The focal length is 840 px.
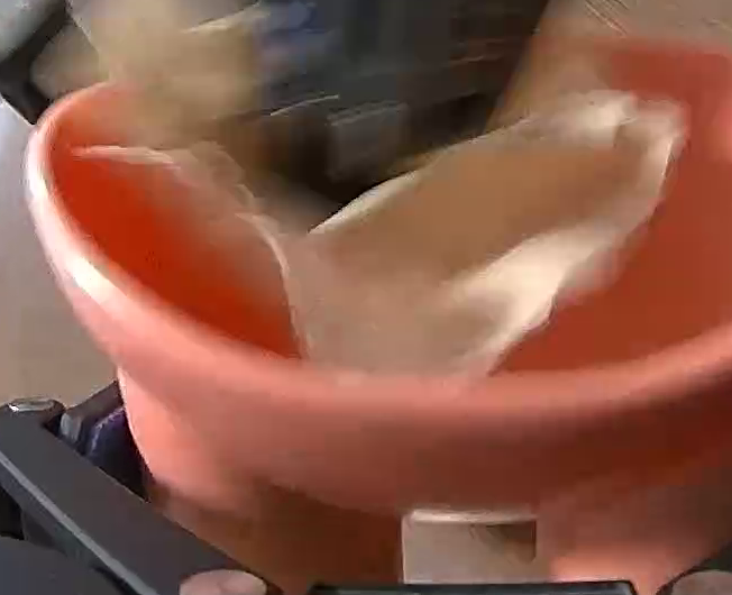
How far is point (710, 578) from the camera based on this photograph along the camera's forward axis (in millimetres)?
63

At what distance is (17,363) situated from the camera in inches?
14.06

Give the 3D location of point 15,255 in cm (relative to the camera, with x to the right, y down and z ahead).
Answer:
(-18.9, -1.6, 42.7)

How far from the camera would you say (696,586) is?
0.203 ft

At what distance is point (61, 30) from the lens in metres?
0.500

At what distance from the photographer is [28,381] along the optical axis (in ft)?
1.129

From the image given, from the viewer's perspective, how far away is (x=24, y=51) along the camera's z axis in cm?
48.5

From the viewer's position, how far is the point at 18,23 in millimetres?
473

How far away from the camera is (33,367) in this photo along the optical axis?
0.347m

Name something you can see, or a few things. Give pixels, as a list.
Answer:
- tan cloth (508, 239)
- bowl (450, 440)
